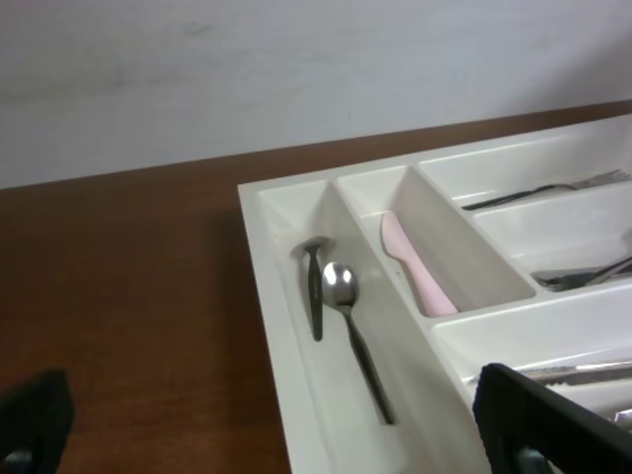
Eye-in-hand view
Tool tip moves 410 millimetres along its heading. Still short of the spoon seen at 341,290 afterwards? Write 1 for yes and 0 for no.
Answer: 0
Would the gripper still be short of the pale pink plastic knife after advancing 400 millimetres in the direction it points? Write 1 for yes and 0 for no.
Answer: 0
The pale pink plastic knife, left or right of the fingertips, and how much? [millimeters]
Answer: right 123 millimetres
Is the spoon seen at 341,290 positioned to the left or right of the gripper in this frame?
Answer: right
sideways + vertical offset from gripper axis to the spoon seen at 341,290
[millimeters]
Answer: right 51 millimetres; down 111 millimetres
